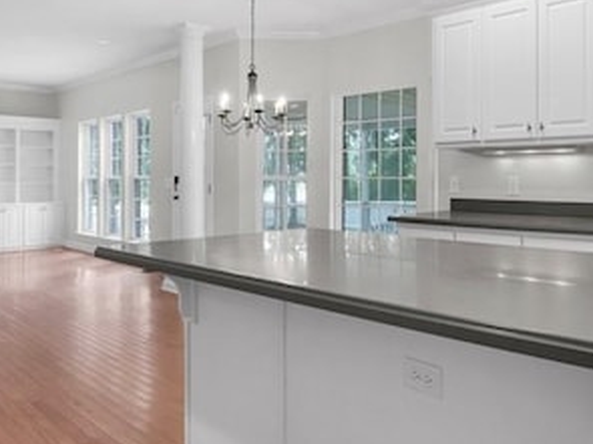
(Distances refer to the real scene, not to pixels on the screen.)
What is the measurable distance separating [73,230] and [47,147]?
161cm

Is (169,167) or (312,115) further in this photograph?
(169,167)

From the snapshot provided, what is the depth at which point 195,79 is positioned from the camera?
6194mm

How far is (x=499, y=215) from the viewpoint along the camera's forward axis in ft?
12.6

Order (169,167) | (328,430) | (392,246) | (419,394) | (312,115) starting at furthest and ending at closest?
(169,167) → (312,115) → (392,246) → (328,430) → (419,394)

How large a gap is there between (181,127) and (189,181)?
590 millimetres

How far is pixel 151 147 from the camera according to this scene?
789 cm

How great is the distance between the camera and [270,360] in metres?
2.04

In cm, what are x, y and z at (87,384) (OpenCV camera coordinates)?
(-117, 93, 376)

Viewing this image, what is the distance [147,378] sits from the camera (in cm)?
379

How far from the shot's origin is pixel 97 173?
32.5 feet

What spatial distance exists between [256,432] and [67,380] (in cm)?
210

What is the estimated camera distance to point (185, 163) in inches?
244

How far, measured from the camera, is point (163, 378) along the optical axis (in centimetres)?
377

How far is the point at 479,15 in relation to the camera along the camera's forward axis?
359 centimetres

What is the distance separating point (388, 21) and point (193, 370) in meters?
4.01

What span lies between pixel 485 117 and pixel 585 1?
0.94 m

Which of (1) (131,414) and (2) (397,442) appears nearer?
(2) (397,442)

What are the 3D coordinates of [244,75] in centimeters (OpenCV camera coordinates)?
(-51, -157, 623)

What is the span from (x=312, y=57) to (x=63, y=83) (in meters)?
5.89

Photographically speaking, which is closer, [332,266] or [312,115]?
[332,266]

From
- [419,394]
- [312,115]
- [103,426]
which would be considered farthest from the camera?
[312,115]

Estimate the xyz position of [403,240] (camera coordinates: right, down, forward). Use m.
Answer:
(0.44, 0.07, 2.32)
